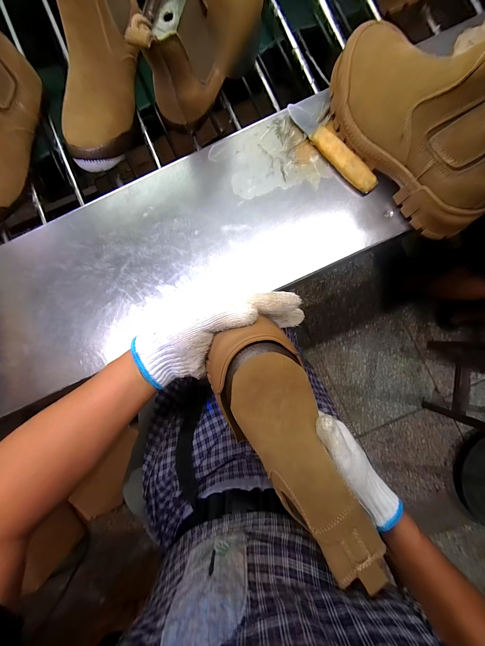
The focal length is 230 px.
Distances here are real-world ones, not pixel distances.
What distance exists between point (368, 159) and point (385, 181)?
0.038 m

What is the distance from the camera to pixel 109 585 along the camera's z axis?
95.7 centimetres

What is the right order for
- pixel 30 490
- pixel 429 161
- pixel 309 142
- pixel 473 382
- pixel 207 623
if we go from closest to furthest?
1. pixel 207 623
2. pixel 30 490
3. pixel 429 161
4. pixel 309 142
5. pixel 473 382

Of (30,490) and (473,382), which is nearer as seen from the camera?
(30,490)

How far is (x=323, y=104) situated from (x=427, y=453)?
1266mm

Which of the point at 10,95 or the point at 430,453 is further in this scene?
the point at 430,453

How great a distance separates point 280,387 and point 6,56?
59.0 centimetres

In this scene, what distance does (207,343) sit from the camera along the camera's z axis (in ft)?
0.816

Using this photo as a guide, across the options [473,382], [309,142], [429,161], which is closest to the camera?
[429,161]

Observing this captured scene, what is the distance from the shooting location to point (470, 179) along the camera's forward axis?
0.245m

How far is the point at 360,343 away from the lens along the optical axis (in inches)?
39.83

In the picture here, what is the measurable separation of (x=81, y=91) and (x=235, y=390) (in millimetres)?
457

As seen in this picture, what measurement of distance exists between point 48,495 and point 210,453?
0.216 m

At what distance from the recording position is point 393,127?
0.274m

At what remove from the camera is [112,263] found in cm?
34.0

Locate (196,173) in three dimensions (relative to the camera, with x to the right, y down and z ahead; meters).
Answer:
(-0.068, -0.219, 0.344)

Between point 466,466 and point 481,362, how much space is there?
42.4 centimetres

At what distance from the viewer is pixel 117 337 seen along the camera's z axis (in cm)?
33.1

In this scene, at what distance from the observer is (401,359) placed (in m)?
1.000

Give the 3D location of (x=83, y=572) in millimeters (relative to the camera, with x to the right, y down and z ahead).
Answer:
(-669, 1054, 977)

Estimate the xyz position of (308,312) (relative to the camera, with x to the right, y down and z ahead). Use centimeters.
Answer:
(29.7, -4.6, 103.8)

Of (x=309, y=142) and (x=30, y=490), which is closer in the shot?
(x=30, y=490)

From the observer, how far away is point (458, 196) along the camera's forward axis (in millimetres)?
261
